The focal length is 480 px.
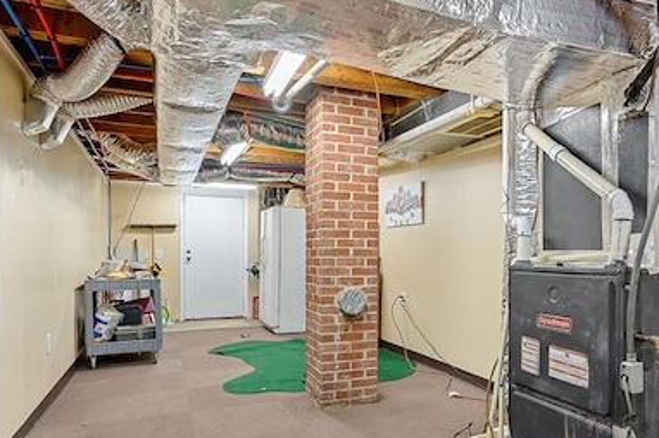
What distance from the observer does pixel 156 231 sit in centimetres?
761

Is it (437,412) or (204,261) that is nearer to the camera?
(437,412)

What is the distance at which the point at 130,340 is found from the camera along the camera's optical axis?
4.88 meters

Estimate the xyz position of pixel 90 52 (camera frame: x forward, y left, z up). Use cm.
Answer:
(257, 116, 81)

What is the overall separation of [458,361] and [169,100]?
319 centimetres

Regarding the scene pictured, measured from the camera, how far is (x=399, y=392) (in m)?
3.81

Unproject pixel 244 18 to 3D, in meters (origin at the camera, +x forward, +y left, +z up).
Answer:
(1.74, 0.28, 0.68)

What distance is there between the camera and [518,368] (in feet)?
7.41

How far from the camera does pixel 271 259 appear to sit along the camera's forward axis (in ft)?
22.0

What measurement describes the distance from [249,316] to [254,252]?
1.03 meters

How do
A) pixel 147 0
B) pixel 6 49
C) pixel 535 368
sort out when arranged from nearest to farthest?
pixel 147 0, pixel 535 368, pixel 6 49

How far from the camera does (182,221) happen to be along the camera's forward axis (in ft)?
25.2

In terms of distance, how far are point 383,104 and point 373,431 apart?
262cm

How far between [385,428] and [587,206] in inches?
73.0

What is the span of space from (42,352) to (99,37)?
7.29ft

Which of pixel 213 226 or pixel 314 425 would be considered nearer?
pixel 314 425

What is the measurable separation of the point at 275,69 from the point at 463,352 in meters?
2.88

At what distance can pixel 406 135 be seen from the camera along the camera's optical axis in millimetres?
4056

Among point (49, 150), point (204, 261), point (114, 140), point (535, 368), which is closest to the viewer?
point (535, 368)

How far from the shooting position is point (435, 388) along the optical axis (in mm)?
3912

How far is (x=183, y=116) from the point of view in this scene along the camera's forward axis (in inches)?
119

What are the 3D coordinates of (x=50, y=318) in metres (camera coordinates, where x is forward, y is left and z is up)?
(3.77, 2.05, -0.75)

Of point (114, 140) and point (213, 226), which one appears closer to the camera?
point (114, 140)
